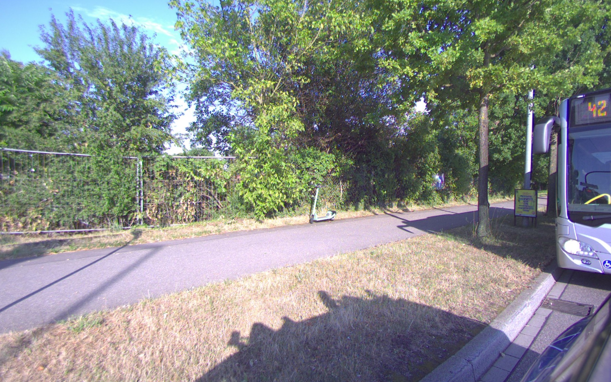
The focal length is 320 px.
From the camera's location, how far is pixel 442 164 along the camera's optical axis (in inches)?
649

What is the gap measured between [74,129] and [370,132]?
10.5m

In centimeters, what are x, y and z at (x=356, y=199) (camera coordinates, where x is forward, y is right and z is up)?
(1251, 197, -33)

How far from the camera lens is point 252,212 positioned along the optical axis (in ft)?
29.8

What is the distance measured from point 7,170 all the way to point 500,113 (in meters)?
16.1

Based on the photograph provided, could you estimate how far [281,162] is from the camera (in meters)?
8.49

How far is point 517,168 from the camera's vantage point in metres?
28.3

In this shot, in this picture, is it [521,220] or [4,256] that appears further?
[521,220]

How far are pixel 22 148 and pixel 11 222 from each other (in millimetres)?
1618

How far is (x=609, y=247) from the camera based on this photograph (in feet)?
15.8

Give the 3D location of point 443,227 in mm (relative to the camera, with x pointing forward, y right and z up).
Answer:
(9564, 4105, -1052)

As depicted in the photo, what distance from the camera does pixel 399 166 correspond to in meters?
15.1

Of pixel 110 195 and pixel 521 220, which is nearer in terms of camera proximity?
pixel 110 195

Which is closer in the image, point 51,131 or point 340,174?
point 51,131

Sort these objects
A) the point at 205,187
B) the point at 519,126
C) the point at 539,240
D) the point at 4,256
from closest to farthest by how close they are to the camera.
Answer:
the point at 4,256, the point at 539,240, the point at 205,187, the point at 519,126

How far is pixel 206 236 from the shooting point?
714 centimetres

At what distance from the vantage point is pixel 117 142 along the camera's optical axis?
8.19 metres

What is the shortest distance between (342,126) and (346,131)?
0.28 meters

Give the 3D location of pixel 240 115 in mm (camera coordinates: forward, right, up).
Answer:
(11488, -2333, 2626)

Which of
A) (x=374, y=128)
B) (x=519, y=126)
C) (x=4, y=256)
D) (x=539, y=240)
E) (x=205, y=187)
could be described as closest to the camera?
(x=4, y=256)

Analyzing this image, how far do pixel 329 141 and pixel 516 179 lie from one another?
2520 centimetres

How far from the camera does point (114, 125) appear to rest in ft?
25.4

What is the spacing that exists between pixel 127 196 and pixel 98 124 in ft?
6.18
